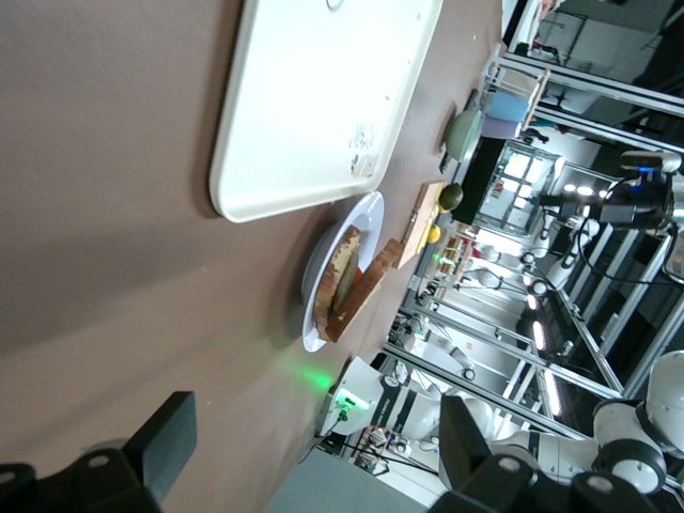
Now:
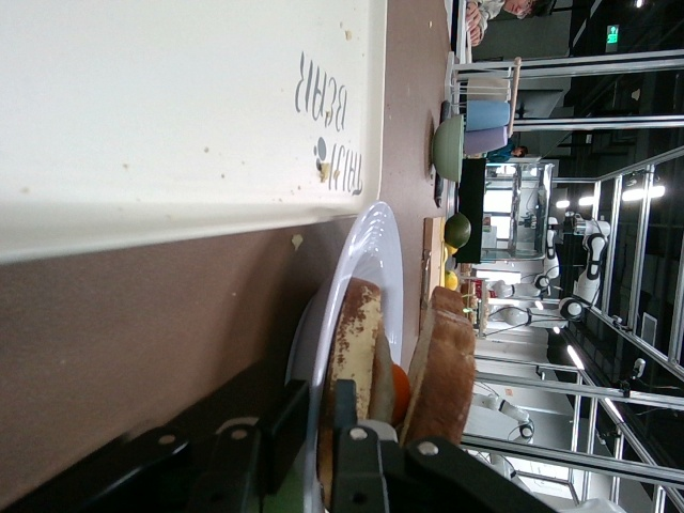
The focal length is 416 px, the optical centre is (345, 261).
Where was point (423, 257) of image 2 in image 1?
[413, 211]
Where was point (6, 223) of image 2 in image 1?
[275, 201]
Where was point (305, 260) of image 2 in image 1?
[333, 211]
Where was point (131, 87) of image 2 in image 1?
[302, 161]
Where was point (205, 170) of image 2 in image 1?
[311, 180]
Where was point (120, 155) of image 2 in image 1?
[294, 181]
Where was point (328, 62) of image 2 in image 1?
[371, 118]
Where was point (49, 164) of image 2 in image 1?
[283, 186]
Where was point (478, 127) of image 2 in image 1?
[498, 116]
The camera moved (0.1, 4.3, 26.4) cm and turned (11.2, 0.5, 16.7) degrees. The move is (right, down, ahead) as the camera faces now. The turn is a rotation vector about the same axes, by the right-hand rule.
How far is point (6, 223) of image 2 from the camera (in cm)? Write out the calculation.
In image 1: (275, 201)
Lens distortion: small
Without the rotation = (275, 201) rotated by (-11.2, -0.5, -16.7) degrees = (269, 305)
Parallax in x = 269 - 6 = 263 px
Pixels from centre = 269 - 345 = -76 px
Depth = (focal length × move right - pixels from centre × move ahead) / parallax = (416 × 0.1 - (-76) × 26.4) / 263 = (41.6 - (-2006.4)) / 263 = 2048 / 263 = 7.8 cm
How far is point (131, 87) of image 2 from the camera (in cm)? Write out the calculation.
In image 1: (302, 161)
Lens distortion: small
Without the rotation = (302, 161) rotated by (-11.2, -0.5, -16.7) degrees = (285, 260)
Parallax in y = 260 - 87 = 173 px
Pixels from centre = 260 - 261 = -1 px
Depth = (focal length × move down - pixels from centre × move ahead) / parallax = (416 × 4.3 - (-1) × 26.4) / 173 = (1788.8 - (-26.4)) / 173 = 1815.2 / 173 = 10.5 cm
